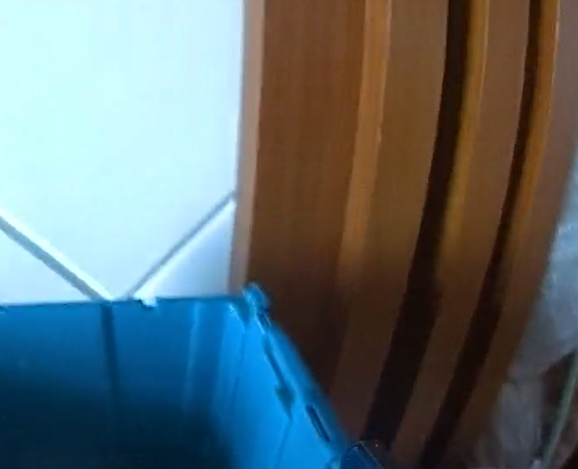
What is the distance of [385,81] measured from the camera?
503 millimetres

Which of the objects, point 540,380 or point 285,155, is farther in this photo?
point 540,380

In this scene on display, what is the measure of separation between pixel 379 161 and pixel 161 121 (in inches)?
9.38

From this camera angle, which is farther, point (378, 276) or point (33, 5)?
point (378, 276)

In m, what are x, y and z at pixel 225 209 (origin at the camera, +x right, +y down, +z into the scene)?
(-0.076, -0.030, 0.639)

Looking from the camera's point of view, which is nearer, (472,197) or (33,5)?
(33,5)

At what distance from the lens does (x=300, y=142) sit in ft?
1.75

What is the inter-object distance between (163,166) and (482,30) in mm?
397

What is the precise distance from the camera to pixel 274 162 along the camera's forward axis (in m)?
0.53

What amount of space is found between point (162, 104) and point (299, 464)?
16.53 inches

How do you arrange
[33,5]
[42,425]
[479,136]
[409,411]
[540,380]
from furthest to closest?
1. [540,380]
2. [409,411]
3. [479,136]
4. [33,5]
5. [42,425]

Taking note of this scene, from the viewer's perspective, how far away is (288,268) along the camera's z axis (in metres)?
0.58

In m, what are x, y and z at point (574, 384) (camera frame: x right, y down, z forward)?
(0.532, 0.239, 0.832)

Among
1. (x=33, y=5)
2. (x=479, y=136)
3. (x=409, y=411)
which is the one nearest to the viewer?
(x=33, y=5)

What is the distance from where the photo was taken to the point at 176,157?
588 millimetres

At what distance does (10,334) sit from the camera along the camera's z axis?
1.094 feet

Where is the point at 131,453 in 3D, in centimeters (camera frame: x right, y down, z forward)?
(-12.5, 18.2, 40.0)

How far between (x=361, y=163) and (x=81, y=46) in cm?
31.3

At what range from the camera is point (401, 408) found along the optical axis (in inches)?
28.16

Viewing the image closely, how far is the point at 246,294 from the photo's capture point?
0.38 m

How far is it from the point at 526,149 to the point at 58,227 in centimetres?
59.9

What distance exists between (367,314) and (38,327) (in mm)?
378

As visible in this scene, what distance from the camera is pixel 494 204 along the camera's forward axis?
2.075 ft
